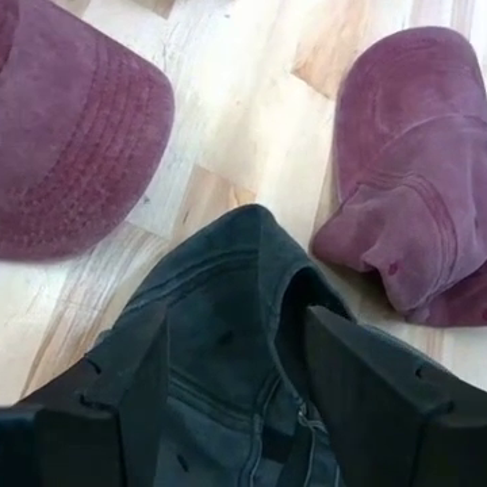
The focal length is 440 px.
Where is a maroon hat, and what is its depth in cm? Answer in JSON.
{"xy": [432, 225], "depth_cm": 22.6}
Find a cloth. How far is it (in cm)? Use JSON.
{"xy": [236, 283], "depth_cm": 22.1}
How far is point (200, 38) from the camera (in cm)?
27.1
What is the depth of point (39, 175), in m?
0.182
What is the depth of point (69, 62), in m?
0.184
